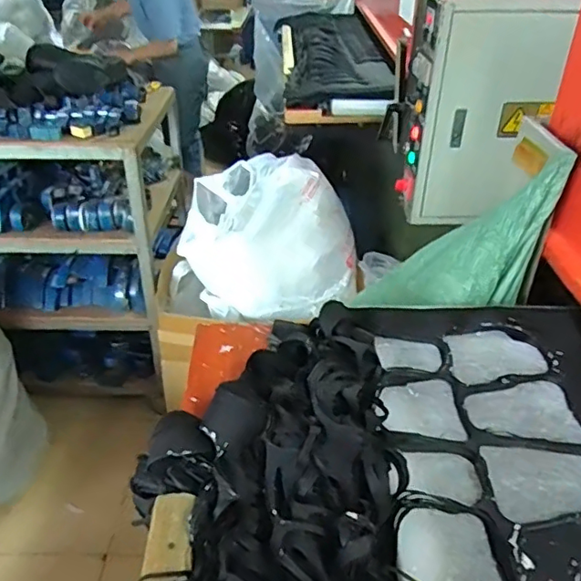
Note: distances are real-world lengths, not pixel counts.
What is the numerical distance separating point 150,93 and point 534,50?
3.962 ft

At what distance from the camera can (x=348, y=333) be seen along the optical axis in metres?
0.689

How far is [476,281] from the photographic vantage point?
2.629 feet

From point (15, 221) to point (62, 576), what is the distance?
989 millimetres

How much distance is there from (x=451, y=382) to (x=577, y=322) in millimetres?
205

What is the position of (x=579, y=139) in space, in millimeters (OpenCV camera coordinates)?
(396, -207, 754)

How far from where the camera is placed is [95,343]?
76.01 inches

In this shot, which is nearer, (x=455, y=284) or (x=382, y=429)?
(x=382, y=429)

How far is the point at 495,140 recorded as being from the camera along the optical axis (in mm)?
1231

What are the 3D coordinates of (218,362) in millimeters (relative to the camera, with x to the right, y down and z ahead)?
(-96, 96, 733)

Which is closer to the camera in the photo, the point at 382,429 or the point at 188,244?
the point at 382,429

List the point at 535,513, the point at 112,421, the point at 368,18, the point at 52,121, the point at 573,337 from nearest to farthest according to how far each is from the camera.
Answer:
the point at 535,513
the point at 573,337
the point at 52,121
the point at 112,421
the point at 368,18

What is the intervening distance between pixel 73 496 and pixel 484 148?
1.489 metres

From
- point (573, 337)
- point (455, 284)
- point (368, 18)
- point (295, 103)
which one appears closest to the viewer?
point (573, 337)

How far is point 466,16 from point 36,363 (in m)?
1.698

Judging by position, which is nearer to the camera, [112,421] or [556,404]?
[556,404]

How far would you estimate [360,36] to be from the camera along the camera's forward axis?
236.4cm

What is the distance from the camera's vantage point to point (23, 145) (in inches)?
54.84

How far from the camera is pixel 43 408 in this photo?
2005mm

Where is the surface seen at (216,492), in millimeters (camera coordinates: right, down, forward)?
(-67, 184, 501)

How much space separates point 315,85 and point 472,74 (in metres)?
0.790

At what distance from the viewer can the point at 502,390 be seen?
25.91 inches

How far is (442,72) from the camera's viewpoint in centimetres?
115.3
